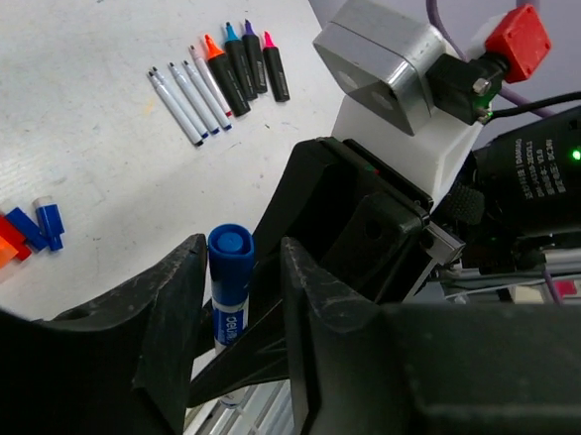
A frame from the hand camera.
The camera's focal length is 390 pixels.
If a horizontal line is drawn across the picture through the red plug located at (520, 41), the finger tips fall below it.
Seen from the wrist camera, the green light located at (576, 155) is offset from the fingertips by 13.7 cm right.
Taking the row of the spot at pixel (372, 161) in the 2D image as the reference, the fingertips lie below it.
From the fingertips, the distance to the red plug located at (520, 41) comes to 11.4 cm.
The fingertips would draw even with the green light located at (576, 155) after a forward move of 3.5 cm.
